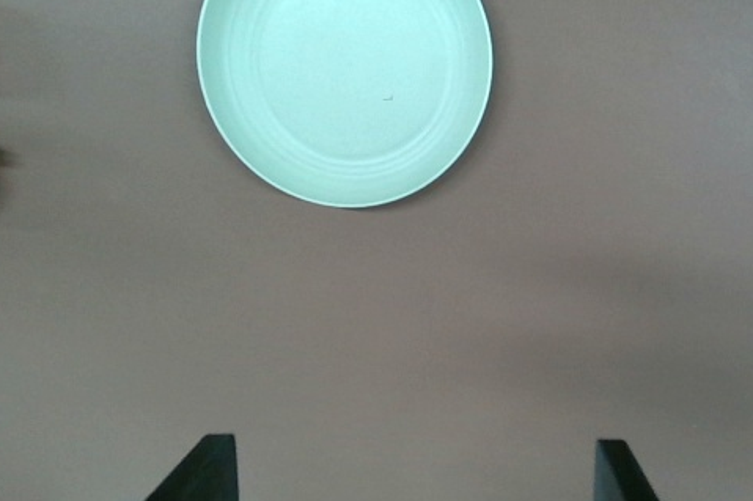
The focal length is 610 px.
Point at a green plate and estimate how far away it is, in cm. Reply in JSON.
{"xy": [343, 49], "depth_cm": 48.3}
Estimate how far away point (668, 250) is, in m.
0.53
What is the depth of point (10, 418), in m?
0.56
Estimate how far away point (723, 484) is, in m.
0.58
